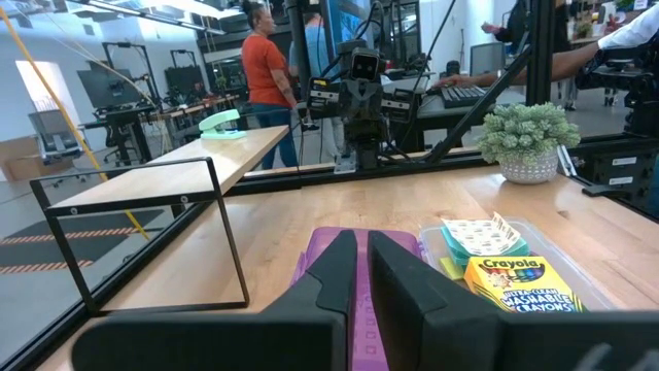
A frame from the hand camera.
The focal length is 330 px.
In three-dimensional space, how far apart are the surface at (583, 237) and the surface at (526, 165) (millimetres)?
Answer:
Straight line: 182 millimetres.
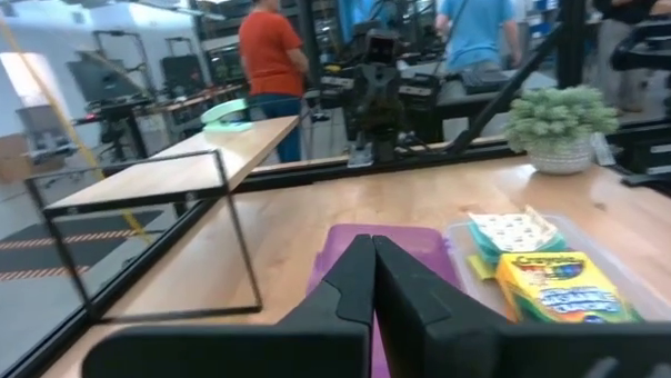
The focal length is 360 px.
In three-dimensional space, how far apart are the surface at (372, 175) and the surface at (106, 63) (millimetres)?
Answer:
Straight line: 3890 millimetres.
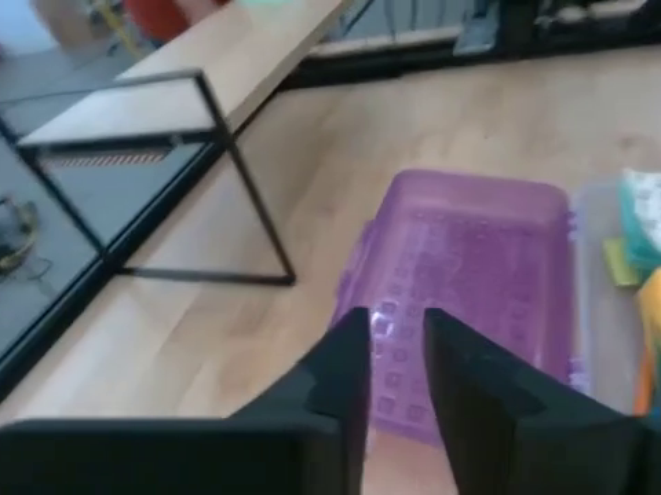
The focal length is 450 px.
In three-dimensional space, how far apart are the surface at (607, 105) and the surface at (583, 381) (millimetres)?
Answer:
Straight line: 336 millimetres.
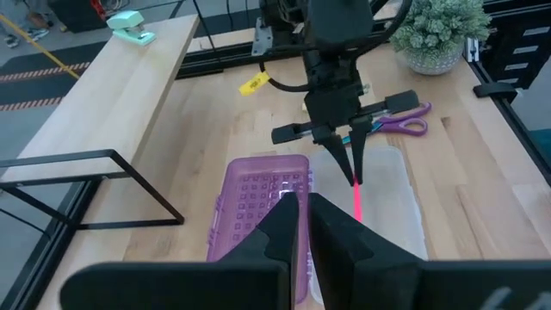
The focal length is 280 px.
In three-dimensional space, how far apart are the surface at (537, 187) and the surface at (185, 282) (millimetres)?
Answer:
Straight line: 482 millimetres.
